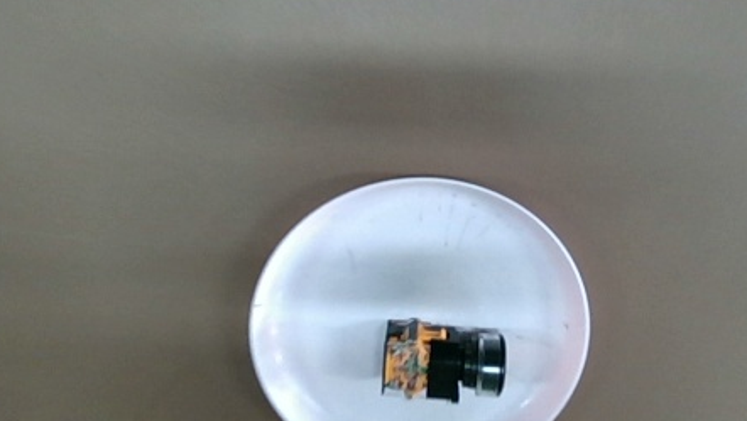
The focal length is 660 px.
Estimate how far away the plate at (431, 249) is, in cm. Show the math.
True size ~ 18.6 cm
Edge pixels: (250, 328), (590, 328)
Size in the image = 590 - 250 = 340 px
Depth = focal length * true size / size in the image = 660 * 18.6 / 340 = 36.1 cm
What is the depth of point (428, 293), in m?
0.369
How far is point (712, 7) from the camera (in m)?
0.319
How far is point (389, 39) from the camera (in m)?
0.322
